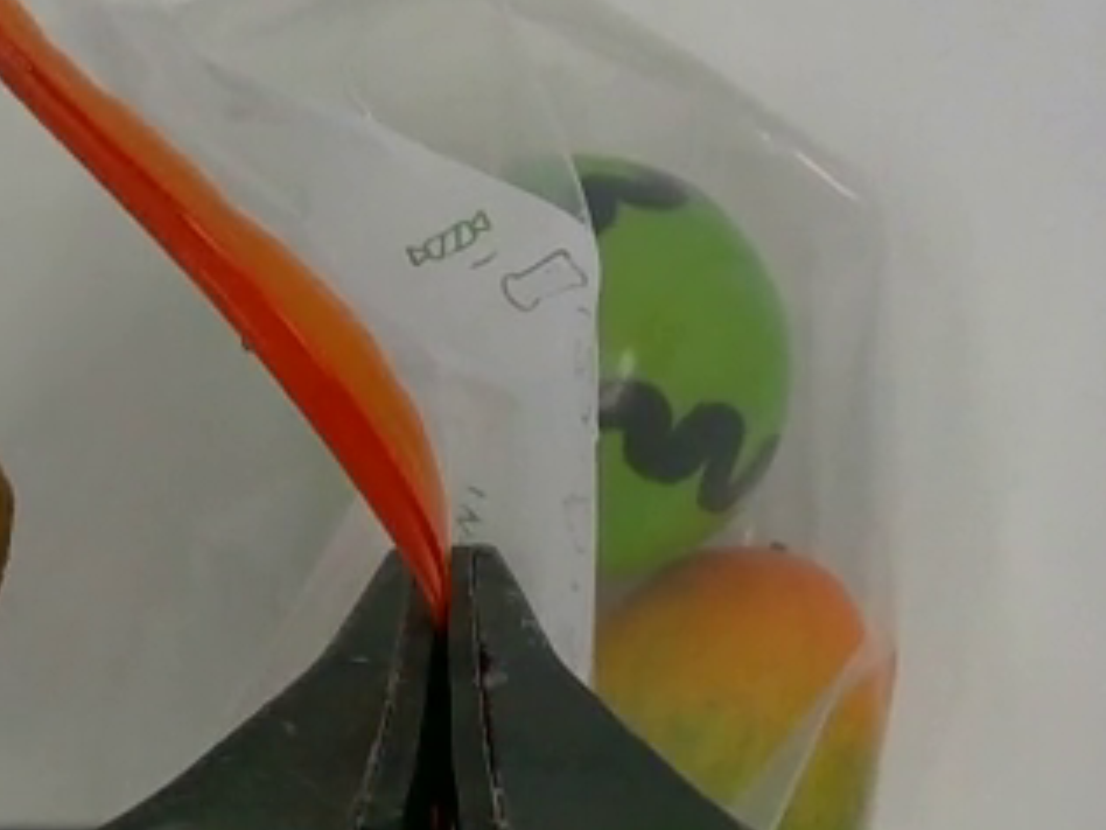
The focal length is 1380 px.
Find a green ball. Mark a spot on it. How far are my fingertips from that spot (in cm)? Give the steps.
Where the fingertips would meet: at (444, 577), depth ≈ 14.9 cm
Green ball: at (694, 327), depth ≈ 31.0 cm
Forward = object depth - fingertip depth = 31.0 - 14.9 = 16.1 cm
Right of the fingertips ≈ 5.2 cm
Down from the fingertips ≈ -3.4 cm
Total distance = √(forward² + right² + down²) = √(16.1² + 5.2² + (-3.4)²) = 17.3 cm
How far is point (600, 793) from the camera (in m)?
0.084
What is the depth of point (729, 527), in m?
0.306
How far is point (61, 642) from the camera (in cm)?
29.2
